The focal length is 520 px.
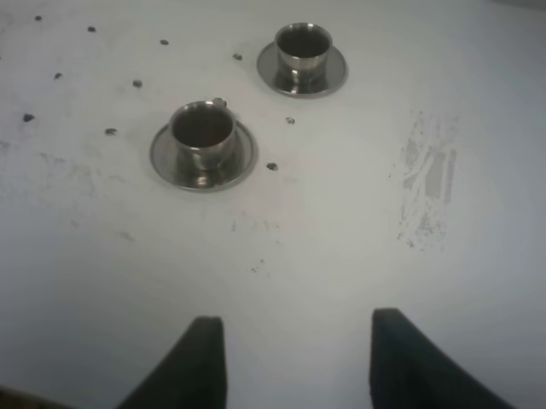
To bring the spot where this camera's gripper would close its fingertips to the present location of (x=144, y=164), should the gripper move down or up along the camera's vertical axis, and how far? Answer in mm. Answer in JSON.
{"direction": "up", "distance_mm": 67}

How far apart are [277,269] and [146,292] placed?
0.337 feet

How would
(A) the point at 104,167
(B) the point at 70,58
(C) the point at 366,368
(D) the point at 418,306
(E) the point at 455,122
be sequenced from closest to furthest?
(C) the point at 366,368 → (D) the point at 418,306 → (A) the point at 104,167 → (E) the point at 455,122 → (B) the point at 70,58

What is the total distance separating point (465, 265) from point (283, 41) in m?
0.282

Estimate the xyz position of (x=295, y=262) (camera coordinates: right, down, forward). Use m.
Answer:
(0.017, 0.046, 0.419)

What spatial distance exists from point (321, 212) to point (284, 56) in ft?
0.567

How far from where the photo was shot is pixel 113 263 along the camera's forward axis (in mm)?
413

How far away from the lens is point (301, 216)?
44.6cm

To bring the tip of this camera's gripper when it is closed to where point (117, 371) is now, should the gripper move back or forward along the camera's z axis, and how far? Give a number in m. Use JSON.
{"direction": "forward", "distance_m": 0.243}

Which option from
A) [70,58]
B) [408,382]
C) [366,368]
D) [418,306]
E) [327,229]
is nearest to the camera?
[408,382]

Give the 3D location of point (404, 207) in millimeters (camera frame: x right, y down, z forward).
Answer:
(113, 2, 454)

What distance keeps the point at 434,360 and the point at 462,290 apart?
0.340m

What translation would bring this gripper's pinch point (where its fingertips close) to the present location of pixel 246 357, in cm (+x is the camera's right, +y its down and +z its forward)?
(-2.3, 7.8, 25.1)

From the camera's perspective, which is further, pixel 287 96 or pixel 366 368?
pixel 287 96

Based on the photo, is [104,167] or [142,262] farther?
[104,167]

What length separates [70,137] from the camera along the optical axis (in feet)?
1.614

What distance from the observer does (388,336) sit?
10.1 cm

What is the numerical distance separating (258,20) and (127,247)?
0.331m

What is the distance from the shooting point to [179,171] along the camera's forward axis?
46.2cm

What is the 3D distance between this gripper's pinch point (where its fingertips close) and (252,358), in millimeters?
263

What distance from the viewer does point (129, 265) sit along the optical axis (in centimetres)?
41.2

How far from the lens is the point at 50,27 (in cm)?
59.2

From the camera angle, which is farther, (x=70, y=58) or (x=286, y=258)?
(x=70, y=58)

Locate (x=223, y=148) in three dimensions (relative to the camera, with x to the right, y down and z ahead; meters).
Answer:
(-0.045, -0.049, 0.448)

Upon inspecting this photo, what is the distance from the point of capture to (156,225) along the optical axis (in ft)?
1.429

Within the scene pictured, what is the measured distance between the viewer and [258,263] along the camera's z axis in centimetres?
41.6

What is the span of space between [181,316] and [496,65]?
43.4 centimetres
